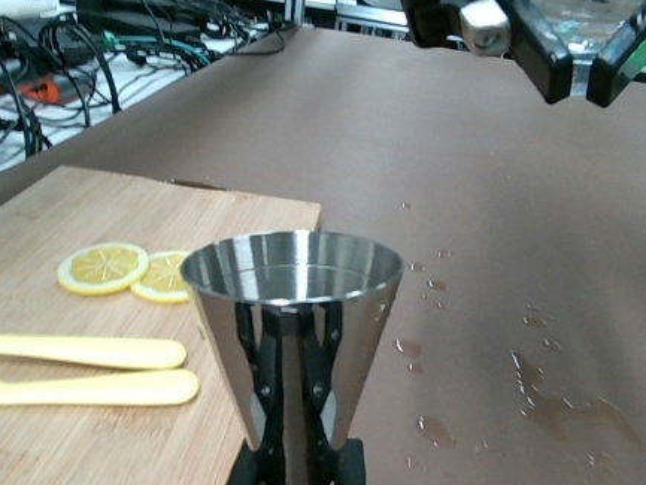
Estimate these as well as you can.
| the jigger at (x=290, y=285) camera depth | 138 millimetres |
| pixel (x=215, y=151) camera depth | 643 millimetres |
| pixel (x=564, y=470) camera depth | 304 millimetres |
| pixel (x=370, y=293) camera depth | 103 millimetres |
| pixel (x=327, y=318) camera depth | 100 millimetres |
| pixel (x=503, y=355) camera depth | 385 millimetres |
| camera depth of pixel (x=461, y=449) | 309 millimetres |
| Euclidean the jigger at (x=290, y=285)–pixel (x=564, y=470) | 243 millimetres |
